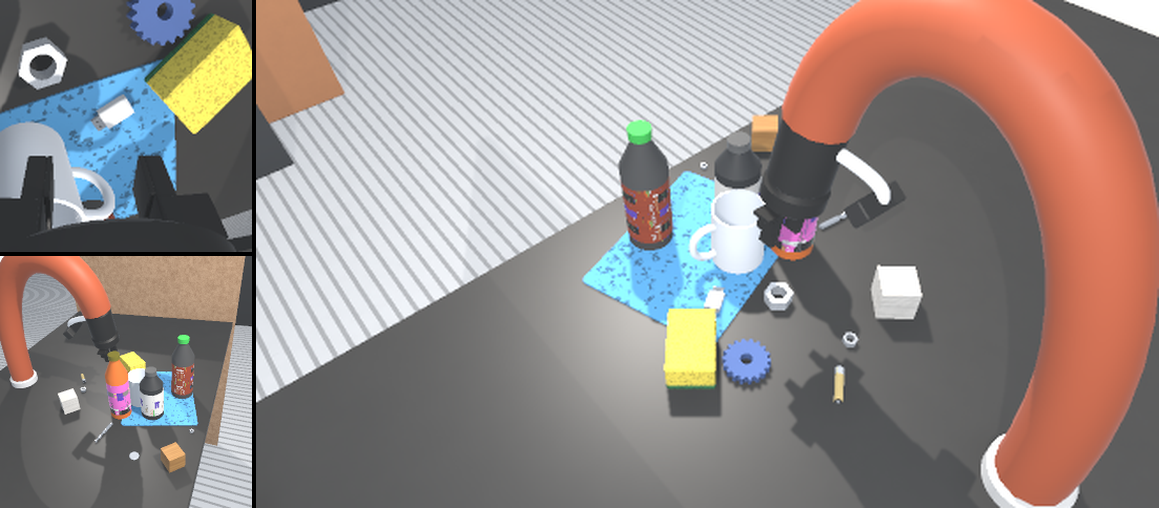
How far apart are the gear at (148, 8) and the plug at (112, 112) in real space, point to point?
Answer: 93 mm.
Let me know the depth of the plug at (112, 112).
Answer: 251 mm.
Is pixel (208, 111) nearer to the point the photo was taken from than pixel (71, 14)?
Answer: No.
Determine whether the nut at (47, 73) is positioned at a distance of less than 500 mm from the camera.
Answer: Yes.
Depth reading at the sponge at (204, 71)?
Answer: 221 mm.
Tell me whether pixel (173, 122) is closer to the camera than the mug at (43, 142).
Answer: No.
